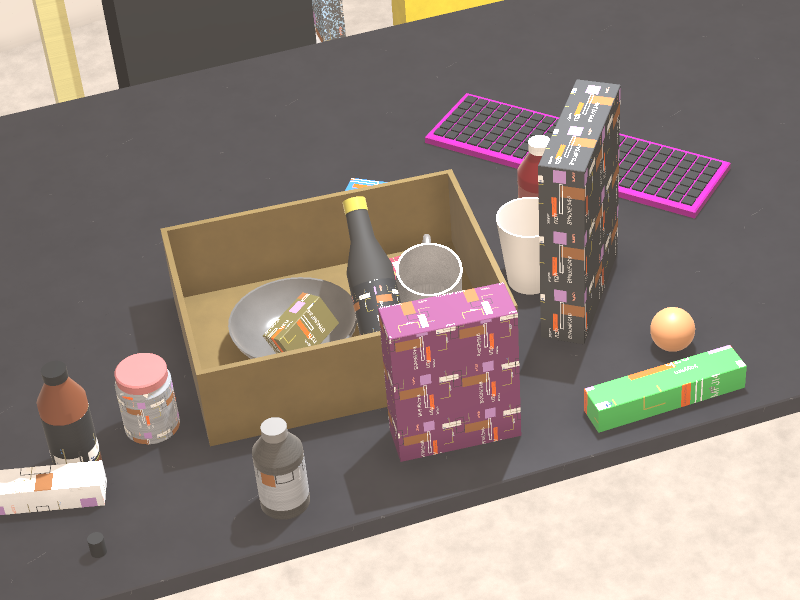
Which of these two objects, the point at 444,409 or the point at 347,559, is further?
the point at 347,559

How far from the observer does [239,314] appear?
2290mm

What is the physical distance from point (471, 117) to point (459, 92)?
0.322ft

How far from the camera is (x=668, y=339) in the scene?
7.226 feet

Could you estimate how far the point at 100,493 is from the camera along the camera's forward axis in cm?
208.0

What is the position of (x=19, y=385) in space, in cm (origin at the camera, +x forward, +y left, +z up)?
(226.9, 49.4, -11.1)

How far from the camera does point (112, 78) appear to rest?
454.3 centimetres

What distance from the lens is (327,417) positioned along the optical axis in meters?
2.18

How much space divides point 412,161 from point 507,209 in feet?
1.01

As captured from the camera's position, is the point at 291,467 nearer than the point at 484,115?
Yes

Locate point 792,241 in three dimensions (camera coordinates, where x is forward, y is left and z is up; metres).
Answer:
(2.390, -0.537, 0.080)

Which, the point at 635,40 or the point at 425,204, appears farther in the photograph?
the point at 635,40

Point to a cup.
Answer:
[521, 243]

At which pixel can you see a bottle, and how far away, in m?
(66, 417), 2.062 m

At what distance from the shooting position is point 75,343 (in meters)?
2.33

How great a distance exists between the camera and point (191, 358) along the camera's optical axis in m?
2.14

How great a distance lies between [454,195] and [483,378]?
0.37 metres

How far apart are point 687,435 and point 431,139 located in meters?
0.69

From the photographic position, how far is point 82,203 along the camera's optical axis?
256.5 cm
